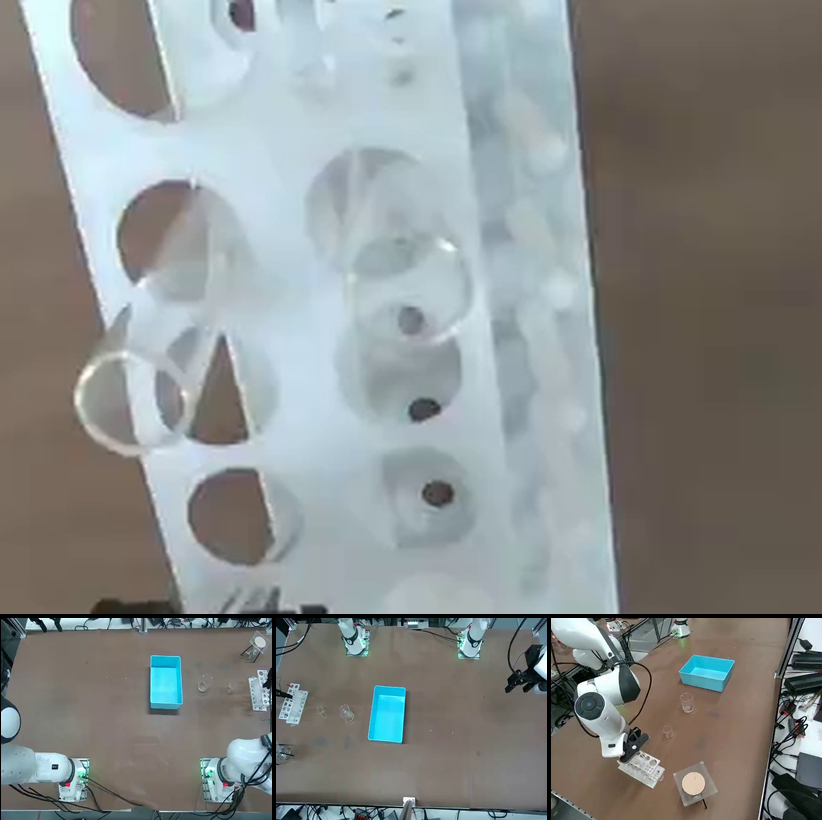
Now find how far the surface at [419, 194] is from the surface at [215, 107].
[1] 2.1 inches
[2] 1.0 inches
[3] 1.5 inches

[3]

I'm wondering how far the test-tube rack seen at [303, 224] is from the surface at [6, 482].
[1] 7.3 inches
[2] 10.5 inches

[1]

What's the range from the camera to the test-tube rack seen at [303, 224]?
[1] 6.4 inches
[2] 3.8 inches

[1]

